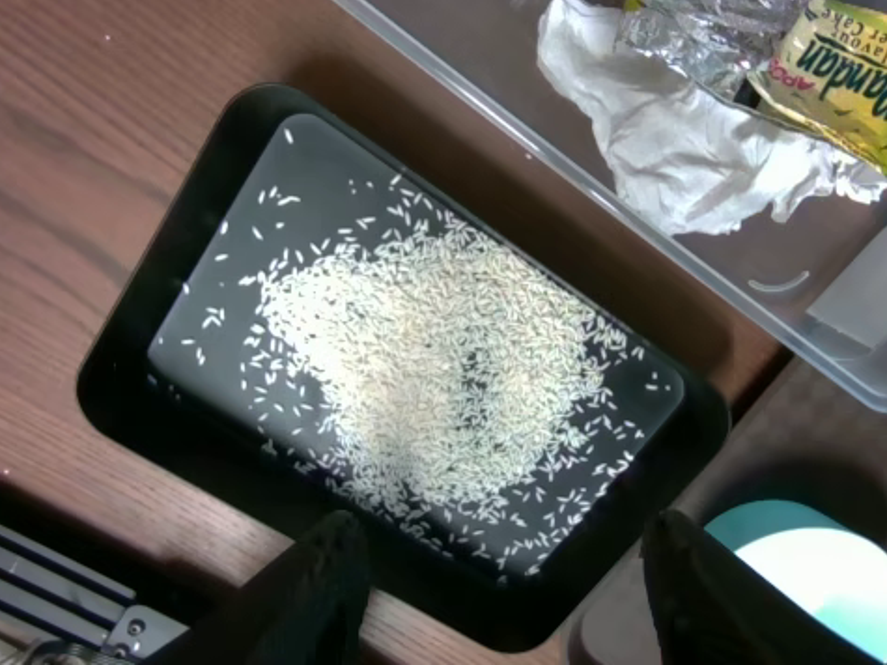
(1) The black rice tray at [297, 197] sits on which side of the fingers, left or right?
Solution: left
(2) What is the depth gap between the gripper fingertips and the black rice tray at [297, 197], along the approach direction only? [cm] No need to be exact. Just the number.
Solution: 22
